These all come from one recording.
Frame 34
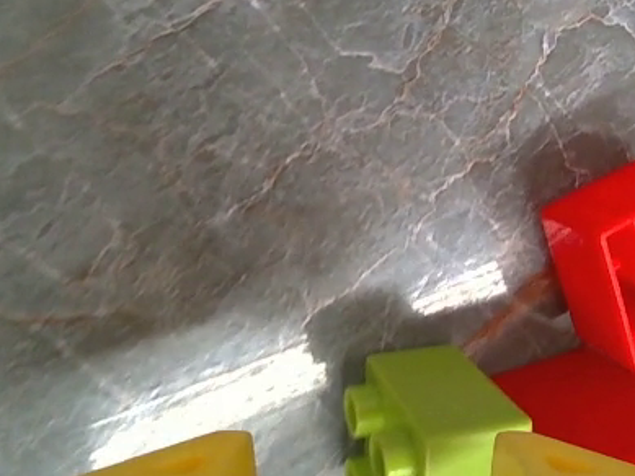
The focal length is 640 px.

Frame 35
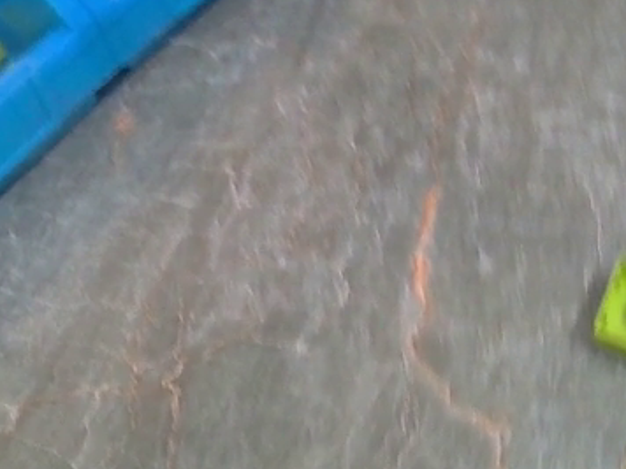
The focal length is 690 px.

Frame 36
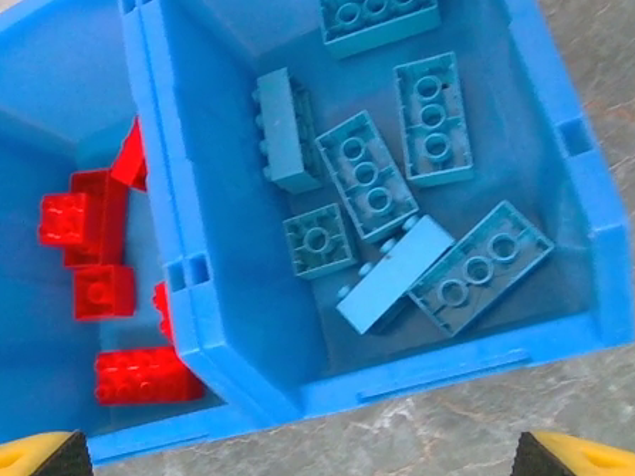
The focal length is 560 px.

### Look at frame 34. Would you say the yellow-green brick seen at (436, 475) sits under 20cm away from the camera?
yes

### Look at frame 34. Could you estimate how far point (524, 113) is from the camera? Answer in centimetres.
12.3

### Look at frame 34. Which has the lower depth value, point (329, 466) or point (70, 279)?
point (70, 279)

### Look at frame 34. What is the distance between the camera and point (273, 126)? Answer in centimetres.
11.3

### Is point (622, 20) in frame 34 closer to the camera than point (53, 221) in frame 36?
yes

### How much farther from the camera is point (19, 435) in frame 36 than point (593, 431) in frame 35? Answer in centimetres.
4.2

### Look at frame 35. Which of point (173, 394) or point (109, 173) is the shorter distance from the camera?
point (173, 394)

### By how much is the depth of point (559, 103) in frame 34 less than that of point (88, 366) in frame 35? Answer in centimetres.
15.7

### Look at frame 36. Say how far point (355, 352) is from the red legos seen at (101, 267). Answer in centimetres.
16.5

